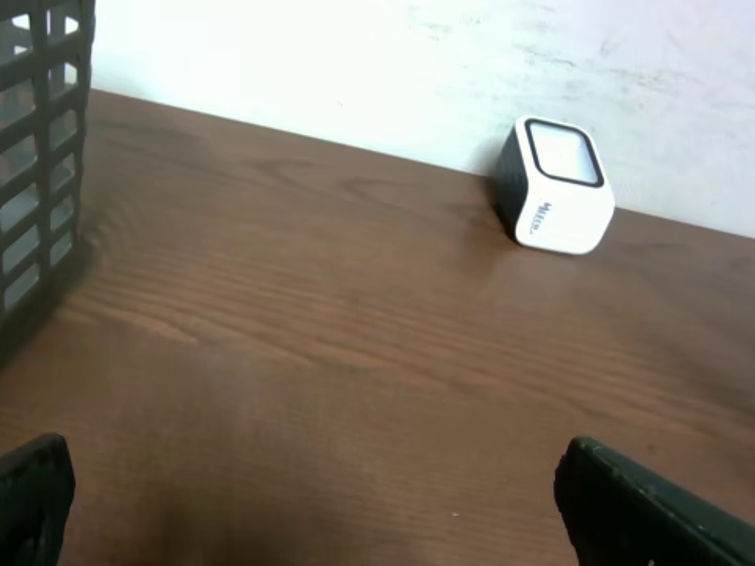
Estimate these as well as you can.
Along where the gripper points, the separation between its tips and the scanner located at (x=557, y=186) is 0.37 m.
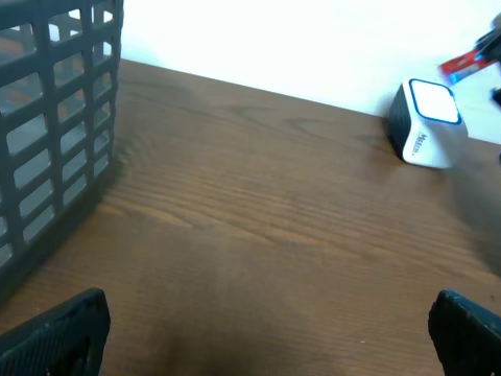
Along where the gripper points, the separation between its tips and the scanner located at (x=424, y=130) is 0.37 m.
